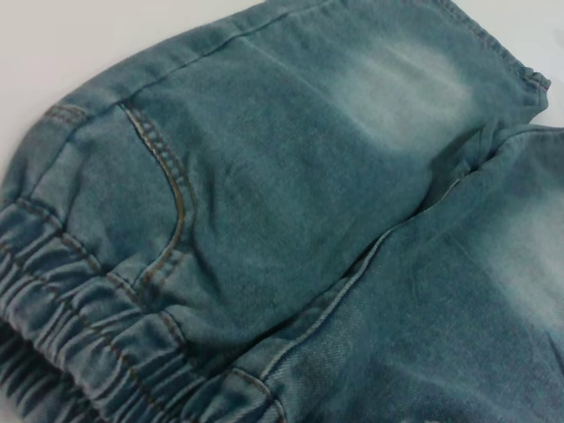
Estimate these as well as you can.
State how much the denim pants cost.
The price of the pants can't be told from this photo.
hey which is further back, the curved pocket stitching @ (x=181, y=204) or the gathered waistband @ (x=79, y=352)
Comparing the curved pocket stitching @ (x=181, y=204) with the gathered waistband @ (x=79, y=352), the object at greater depth is the curved pocket stitching.
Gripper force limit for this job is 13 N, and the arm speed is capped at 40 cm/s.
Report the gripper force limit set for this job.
The gripper force limit is 13 N.
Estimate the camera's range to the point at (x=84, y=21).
The photo places the point at (x=84, y=21) at a depth of 0.32 metres.
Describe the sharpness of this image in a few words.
Slightly soft and grainy
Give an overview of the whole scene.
A pair of blue denim pants lies on a plain, pale surface. The elastic waistband is bunched at the lower left, and the legs stretch toward the upper right and right side. Each leg has a faded, lighter patch, and a curved front pocket is visible near the waist.
